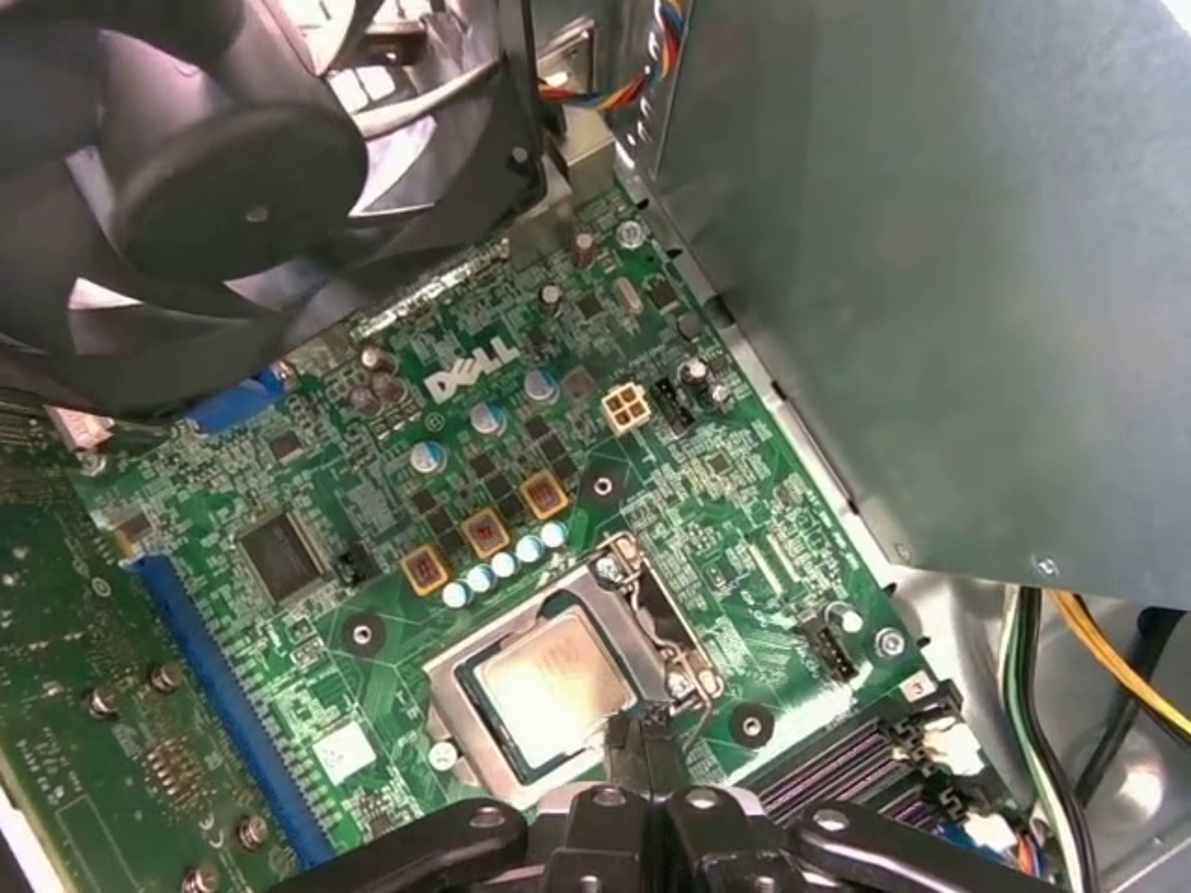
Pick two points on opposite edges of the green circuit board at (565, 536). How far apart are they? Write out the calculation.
Actual size ≈ 15.9 cm
Edges: (261, 715), (770, 417)
Size in the image = √((770 − 261)² + (715 − 417)²) = 590 px
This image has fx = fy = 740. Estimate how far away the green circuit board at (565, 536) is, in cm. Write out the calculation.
Depth = focal length × actual size ÷ size in the image = 740 × 15.9 ÷ 590 = 19.9 cm
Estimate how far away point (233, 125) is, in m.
0.09
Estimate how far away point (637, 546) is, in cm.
19.8
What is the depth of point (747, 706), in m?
0.20
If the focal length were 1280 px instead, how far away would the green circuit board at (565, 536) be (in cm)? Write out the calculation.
Depth = focal length × actual size ÷ size in the image = 1280 × 15.9 ÷ 590 = 34.5 cm
